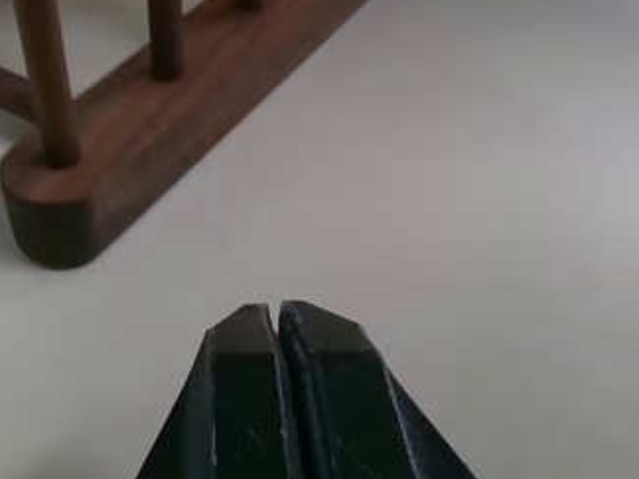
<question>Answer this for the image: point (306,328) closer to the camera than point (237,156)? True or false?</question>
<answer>True.</answer>
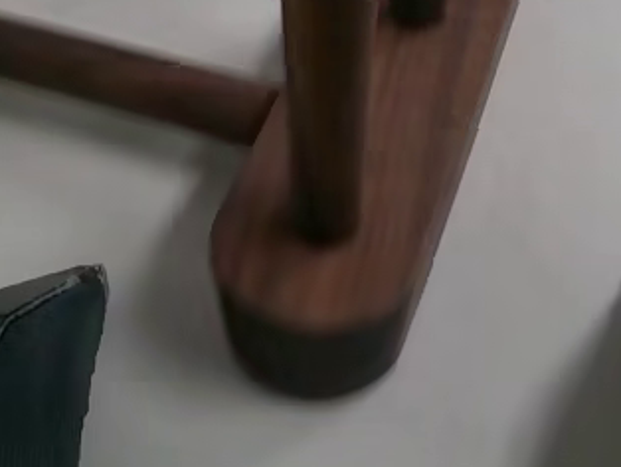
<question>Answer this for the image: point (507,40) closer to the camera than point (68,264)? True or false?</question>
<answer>False.</answer>
